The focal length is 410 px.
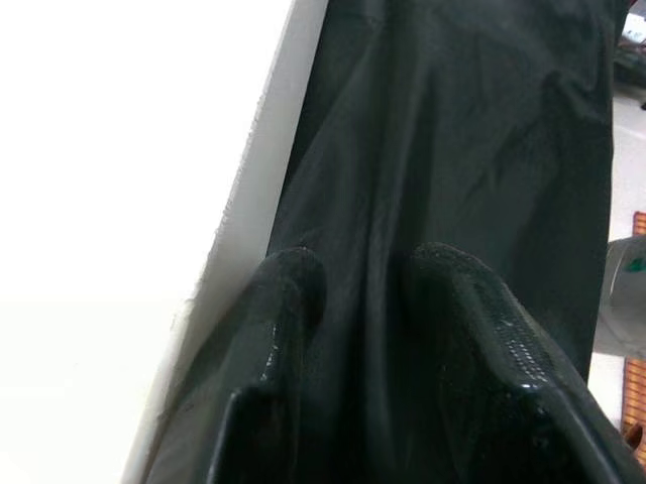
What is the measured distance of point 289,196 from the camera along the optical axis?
0.12 meters

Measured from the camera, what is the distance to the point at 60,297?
0.07 metres

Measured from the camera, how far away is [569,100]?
14.5 cm

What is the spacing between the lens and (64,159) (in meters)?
0.09

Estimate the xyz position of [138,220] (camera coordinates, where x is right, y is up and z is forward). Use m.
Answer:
(-0.037, 0.004, 0.079)

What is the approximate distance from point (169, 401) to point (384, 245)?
2.64 inches

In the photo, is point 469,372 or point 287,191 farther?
point 287,191

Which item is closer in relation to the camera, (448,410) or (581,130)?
(448,410)

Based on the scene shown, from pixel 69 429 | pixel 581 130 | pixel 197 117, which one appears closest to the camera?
pixel 69 429

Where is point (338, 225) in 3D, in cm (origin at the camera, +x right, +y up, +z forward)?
(0.3, 0.5, 11.6)

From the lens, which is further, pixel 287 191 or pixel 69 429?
pixel 287 191

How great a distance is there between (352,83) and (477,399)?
113 millimetres

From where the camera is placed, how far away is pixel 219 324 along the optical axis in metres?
0.07

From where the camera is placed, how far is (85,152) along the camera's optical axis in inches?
3.62

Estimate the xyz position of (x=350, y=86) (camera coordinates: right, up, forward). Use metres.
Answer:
(0.008, 0.053, 0.141)

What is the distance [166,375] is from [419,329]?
0.164 ft

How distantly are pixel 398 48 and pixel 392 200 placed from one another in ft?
0.21

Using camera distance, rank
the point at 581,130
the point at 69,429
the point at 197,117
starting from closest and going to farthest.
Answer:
the point at 69,429 → the point at 197,117 → the point at 581,130

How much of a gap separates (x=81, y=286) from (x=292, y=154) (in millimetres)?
71

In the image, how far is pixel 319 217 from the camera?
11.6cm

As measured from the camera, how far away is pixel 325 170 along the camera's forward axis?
0.12 m

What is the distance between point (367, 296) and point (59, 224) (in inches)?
2.76

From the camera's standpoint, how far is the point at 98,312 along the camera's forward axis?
7.1 centimetres
